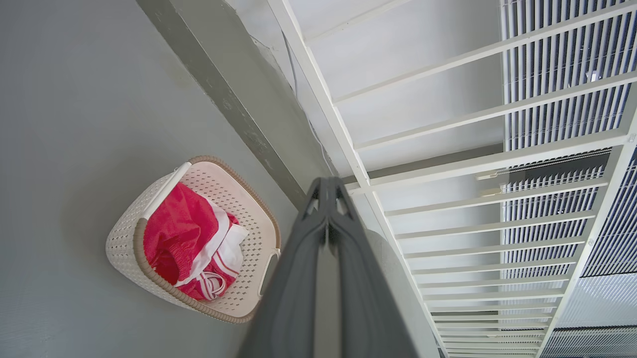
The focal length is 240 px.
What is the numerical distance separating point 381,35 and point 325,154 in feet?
1.682

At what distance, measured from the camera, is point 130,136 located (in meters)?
0.449

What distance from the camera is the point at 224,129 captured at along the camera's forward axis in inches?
26.53

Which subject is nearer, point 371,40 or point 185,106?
point 185,106

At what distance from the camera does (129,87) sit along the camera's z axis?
0.465 metres

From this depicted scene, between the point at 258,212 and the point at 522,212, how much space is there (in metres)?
1.059

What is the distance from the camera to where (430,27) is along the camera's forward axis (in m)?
0.787

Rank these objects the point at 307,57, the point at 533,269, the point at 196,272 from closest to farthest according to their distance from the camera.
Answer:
the point at 196,272, the point at 307,57, the point at 533,269

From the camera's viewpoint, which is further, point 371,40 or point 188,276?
point 371,40

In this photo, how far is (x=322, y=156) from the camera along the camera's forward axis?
0.998 metres

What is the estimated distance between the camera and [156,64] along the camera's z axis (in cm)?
52.6

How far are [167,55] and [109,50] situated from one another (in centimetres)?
13.1

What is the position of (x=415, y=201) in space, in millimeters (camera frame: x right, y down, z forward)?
(504, 158, 1235)

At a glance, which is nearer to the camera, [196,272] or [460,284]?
[196,272]

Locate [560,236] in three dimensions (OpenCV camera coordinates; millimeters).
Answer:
(1039, 285, 979)

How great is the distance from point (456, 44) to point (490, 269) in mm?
1081

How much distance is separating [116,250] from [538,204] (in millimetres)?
1295

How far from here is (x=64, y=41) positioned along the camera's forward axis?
37.7cm

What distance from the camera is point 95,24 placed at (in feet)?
1.396

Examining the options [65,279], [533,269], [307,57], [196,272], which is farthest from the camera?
[533,269]

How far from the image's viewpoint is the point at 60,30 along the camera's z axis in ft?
1.226

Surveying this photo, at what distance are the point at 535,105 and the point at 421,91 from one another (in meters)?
0.371

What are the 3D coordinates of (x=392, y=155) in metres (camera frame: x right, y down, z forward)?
(0.363, -0.072, 1.165)
